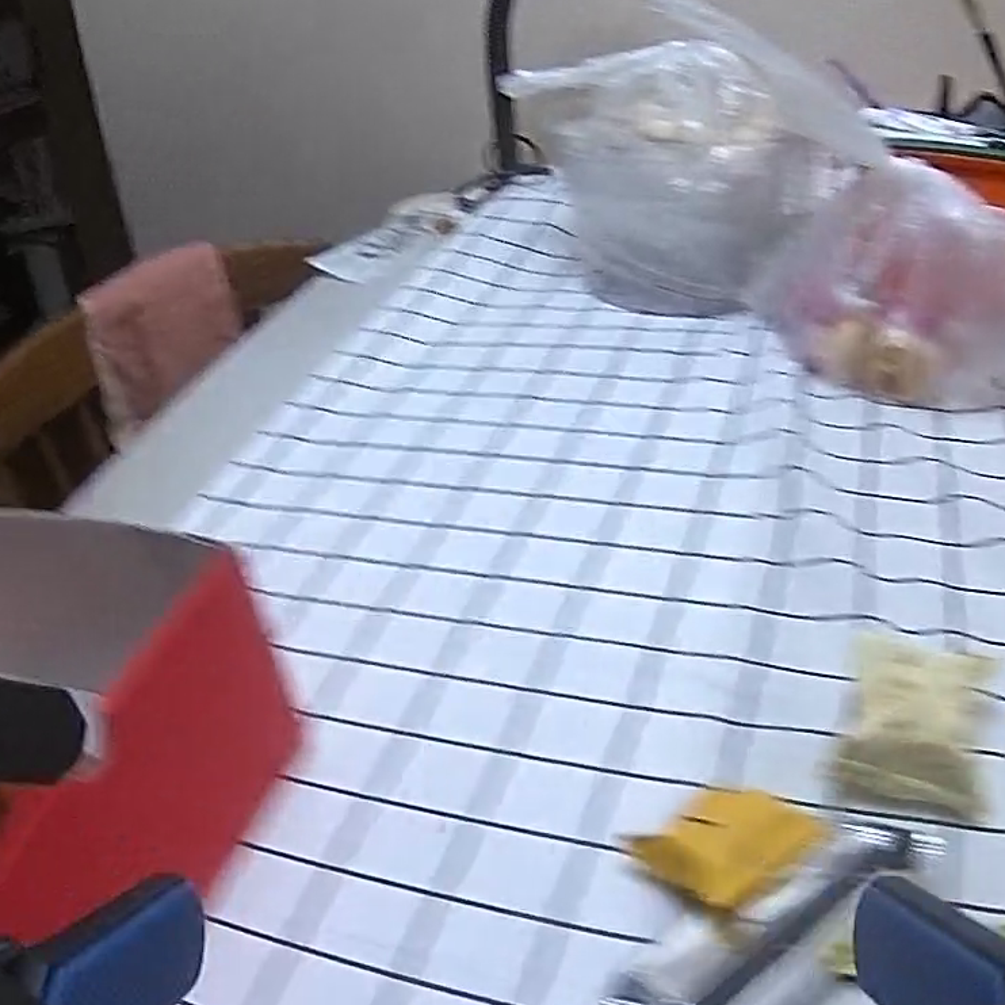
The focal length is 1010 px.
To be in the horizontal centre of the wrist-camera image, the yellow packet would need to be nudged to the left.
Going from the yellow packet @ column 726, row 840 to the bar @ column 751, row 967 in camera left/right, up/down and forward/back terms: 3 millimeters right, 36 millimeters down and 36 millimeters back.
